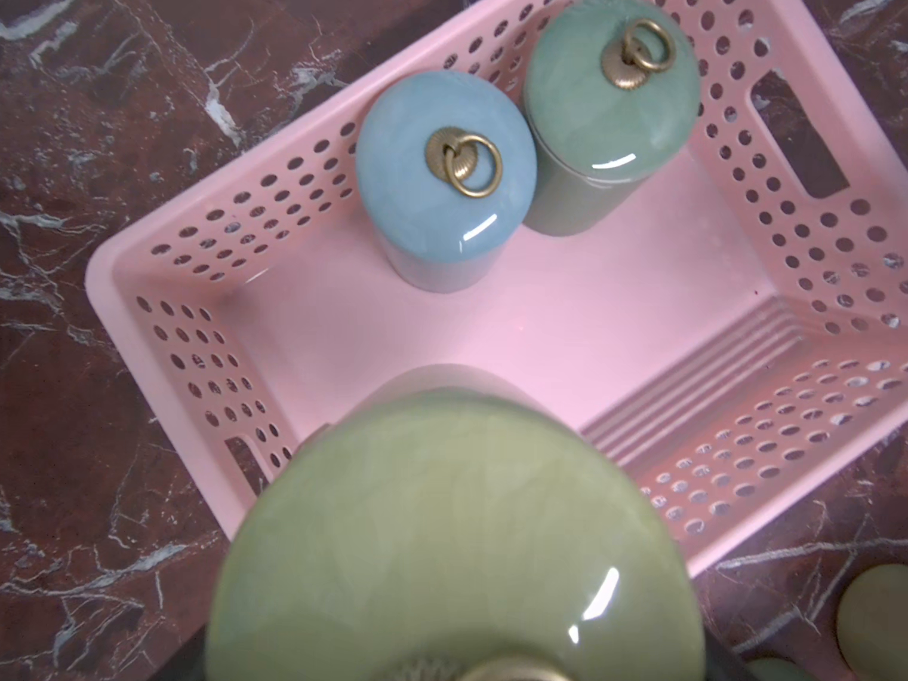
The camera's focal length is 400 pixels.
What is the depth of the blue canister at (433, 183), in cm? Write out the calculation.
True size ~ 7.8 cm
Edges: (367, 213), (532, 140)
Size in the image = sqrt((532 - 367)**2 + (213 - 140)**2) = 180 px
Depth = focal length * true size / size in the image = 400 * 7.8 / 180 = 17.3 cm
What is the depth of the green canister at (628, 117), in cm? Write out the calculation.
True size ~ 7.6 cm
Edges: (526, 118), (696, 117)
Size in the image = sqrt((696 - 526)**2 + (118 - 117)**2) = 170 px
Depth = focal length * true size / size in the image = 400 * 7.6 / 170 = 17.9 cm
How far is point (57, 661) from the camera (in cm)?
24.8
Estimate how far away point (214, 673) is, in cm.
6.0
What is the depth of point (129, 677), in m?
0.249
